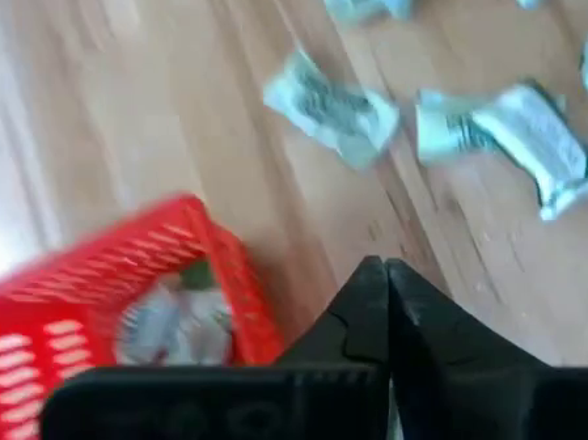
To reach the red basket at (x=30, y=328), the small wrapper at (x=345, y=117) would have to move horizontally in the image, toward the left.
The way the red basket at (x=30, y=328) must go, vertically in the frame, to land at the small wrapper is up.
